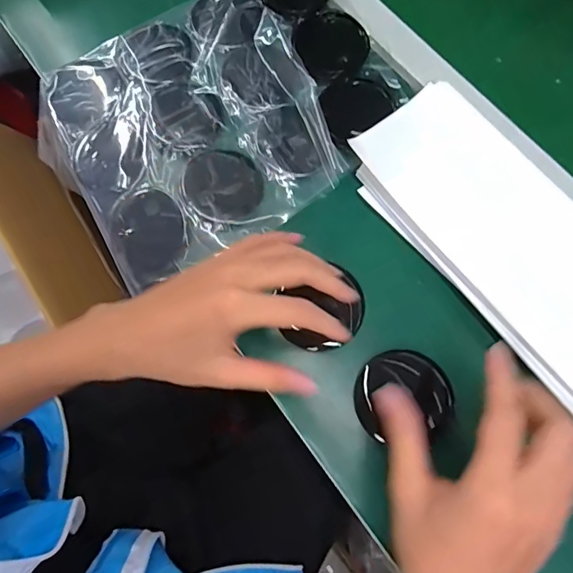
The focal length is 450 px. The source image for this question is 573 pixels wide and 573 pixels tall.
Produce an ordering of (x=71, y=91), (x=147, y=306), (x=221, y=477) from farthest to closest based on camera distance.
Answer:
1. (x=221, y=477)
2. (x=71, y=91)
3. (x=147, y=306)

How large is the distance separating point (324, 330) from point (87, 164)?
11.41 inches

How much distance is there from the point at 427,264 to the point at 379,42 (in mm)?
241

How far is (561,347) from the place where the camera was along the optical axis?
38.9 centimetres

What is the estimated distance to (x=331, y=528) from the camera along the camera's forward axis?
472 mm

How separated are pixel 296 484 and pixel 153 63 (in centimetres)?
47.1

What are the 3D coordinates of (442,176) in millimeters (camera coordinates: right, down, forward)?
(143, -102, 411)

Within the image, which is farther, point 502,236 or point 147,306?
point 502,236

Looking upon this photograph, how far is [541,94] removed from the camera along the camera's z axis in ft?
1.95

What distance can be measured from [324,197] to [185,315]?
0.626 ft

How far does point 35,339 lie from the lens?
331 millimetres

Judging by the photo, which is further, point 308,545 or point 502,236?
point 308,545

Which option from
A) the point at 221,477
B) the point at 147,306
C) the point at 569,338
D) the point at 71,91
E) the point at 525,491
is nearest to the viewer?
the point at 525,491

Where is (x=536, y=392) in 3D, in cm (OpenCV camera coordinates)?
(15.9, 6.6, 29.8)

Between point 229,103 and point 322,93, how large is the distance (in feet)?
0.30

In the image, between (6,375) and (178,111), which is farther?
(178,111)

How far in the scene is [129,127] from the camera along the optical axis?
1.379 ft

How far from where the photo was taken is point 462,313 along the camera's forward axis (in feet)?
1.36

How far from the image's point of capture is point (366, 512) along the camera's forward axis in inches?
13.92

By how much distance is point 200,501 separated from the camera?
18.94 inches

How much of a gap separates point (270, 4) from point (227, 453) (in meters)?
0.49

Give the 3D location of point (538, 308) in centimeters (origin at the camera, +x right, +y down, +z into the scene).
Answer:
(21.8, 1.7, 40.1)

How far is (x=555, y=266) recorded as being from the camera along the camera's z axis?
1.310 ft
